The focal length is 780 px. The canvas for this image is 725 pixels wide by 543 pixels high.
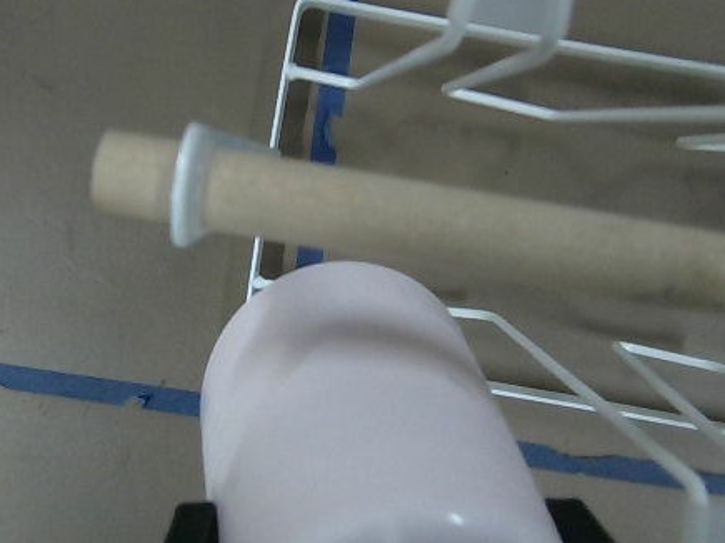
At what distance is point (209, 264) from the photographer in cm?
29.5

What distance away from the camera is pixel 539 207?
12.2 cm

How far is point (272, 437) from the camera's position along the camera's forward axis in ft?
0.436

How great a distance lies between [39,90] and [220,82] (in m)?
0.069

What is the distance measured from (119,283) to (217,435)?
162 mm

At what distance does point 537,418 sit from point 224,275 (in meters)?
0.133

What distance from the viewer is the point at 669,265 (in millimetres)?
121

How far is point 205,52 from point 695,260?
0.213 metres

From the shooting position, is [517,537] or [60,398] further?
[60,398]

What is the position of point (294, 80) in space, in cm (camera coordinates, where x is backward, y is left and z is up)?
(-28.6, 2.5, 7.1)

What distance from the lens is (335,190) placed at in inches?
4.66

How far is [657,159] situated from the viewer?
293 millimetres

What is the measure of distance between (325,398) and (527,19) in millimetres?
74

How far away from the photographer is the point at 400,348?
0.474 feet

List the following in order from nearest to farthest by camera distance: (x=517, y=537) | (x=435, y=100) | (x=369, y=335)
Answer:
(x=517, y=537)
(x=369, y=335)
(x=435, y=100)

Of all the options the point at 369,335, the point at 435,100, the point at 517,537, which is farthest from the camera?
the point at 435,100

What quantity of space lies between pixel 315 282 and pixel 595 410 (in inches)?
6.98

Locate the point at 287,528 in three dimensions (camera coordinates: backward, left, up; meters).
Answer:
(-0.116, 0.011, -0.039)

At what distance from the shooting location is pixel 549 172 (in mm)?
293

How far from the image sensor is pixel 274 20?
284 mm

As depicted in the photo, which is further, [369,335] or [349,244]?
[369,335]

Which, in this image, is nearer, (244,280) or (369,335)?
(369,335)

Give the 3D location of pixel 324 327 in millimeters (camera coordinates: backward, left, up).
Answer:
(-151, 8, -11)
